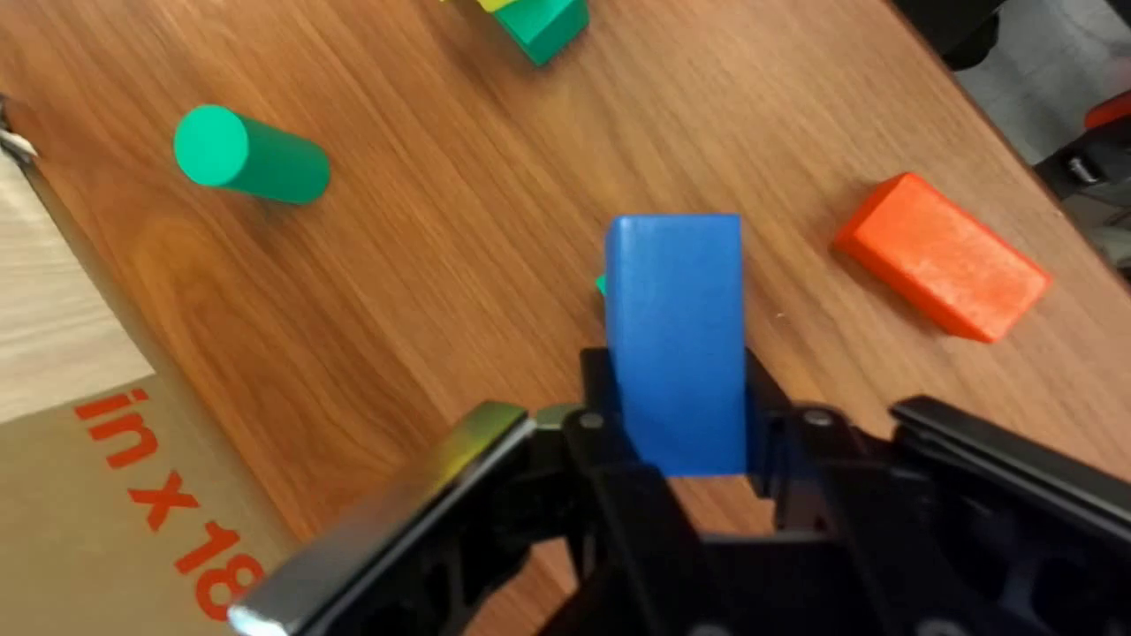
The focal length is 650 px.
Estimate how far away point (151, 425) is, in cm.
29.4
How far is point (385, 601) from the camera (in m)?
0.089
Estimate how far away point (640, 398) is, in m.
0.154
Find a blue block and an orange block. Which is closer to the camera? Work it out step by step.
Blue block: at (678, 310), depth ≈ 15.5 cm
Orange block: at (949, 260), depth ≈ 22.0 cm
Depths: 15.5 < 22.0
Closer: blue block
